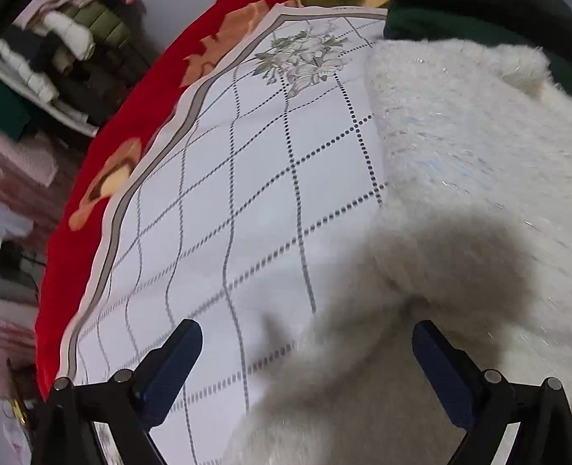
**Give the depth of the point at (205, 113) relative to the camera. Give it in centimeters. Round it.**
about 27 centimeters

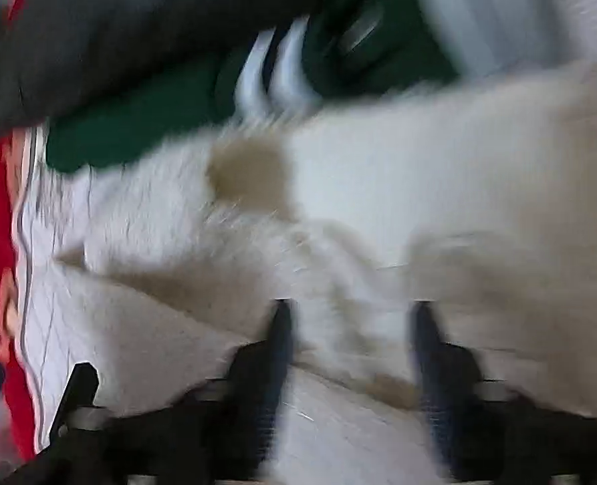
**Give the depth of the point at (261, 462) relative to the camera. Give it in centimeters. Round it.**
about 7 centimeters

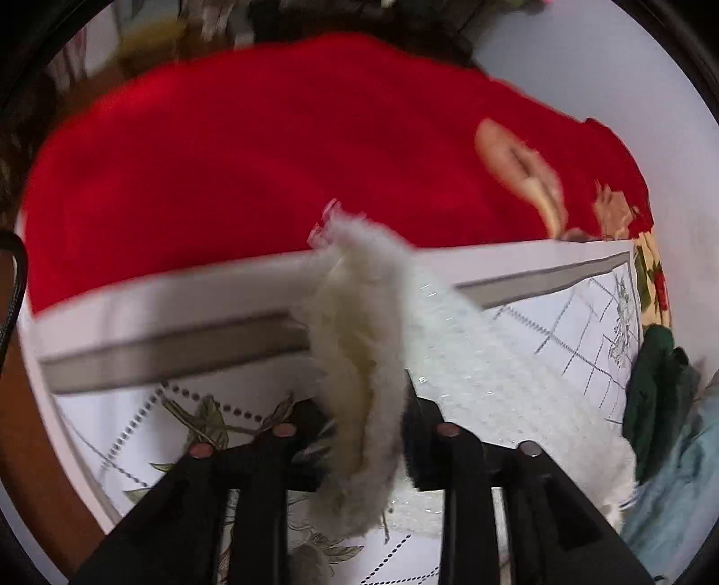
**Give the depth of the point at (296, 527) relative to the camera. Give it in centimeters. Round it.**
about 9 centimeters

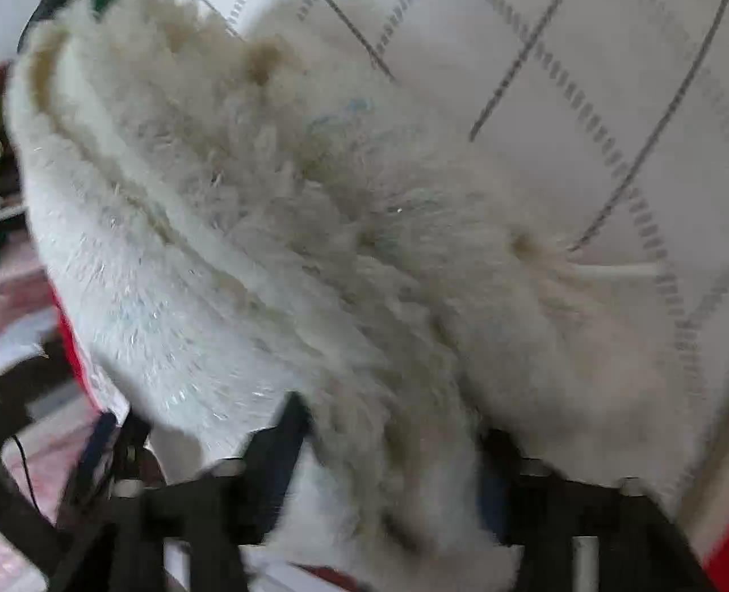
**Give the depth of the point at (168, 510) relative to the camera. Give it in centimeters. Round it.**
about 6 centimeters

